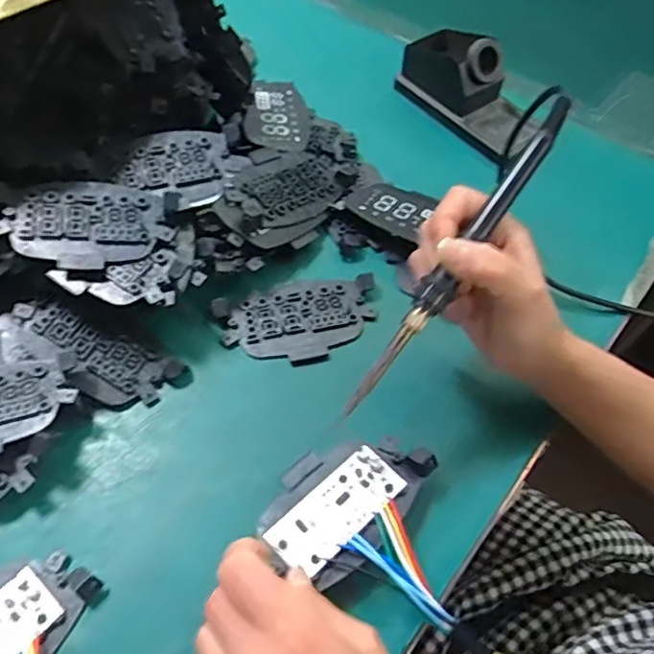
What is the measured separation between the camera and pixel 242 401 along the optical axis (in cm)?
40.1

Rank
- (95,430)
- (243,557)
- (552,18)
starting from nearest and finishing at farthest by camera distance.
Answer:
(243,557) → (95,430) → (552,18)

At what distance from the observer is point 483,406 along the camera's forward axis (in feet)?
1.338

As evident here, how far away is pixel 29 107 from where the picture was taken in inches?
16.72

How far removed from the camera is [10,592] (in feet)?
1.078

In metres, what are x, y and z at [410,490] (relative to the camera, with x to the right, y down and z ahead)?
(0.050, 0.098, 0.354)

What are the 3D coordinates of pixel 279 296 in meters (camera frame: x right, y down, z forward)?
(-0.036, -0.023, 0.449)

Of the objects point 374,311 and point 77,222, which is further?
point 374,311

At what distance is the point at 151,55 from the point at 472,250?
0.304 metres

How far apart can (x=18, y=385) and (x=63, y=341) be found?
42 mm

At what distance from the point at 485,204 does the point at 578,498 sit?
404 millimetres

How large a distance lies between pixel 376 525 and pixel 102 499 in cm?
17.1

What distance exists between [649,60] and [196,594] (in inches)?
33.61

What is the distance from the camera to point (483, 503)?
1.208 ft

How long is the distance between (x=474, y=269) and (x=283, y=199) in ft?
0.678

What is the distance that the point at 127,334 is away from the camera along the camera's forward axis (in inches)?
16.56

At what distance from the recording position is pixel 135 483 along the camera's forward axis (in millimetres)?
372

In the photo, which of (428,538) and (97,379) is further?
(97,379)

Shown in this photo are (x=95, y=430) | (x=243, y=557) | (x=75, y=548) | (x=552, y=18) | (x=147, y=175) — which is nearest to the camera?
(x=243, y=557)

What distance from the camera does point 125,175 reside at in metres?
0.435

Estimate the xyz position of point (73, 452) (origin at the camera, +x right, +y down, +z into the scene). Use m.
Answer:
(-0.165, 0.081, 0.384)

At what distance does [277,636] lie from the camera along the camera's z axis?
245 mm

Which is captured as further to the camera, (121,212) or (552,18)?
(552,18)
